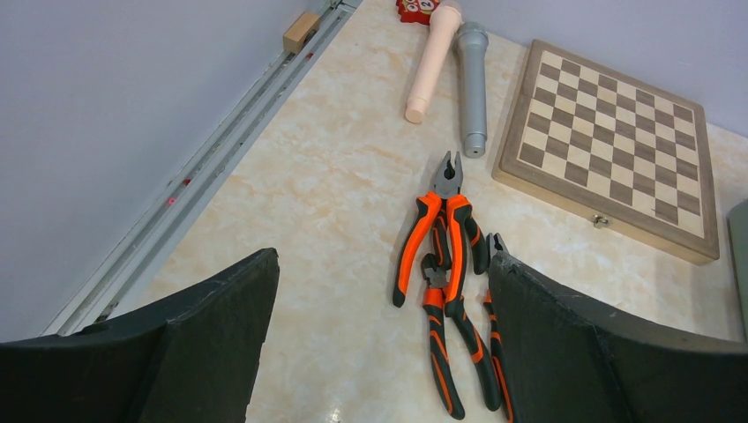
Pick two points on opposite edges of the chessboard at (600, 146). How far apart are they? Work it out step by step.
Physical span ≈ 29.5 cm
Edge pixels: (511, 110), (713, 192)
Span in pixels = sqrt((713 - 511)^2 + (192 - 110)^2) = 218 px
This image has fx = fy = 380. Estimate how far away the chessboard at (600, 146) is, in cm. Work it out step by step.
Depth = focal length * physical span / span in pixels = 380 * 29.5 / 218 = 51.4 cm
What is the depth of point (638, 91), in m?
0.587
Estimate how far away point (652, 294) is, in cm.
44.5
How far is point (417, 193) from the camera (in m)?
0.459
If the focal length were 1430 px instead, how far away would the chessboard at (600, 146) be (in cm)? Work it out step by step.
Depth = focal length * physical span / span in pixels = 1430 * 29.5 / 218 = 193.5 cm
